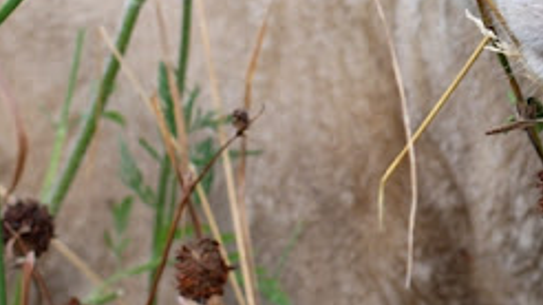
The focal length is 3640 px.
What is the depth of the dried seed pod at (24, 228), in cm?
126.9
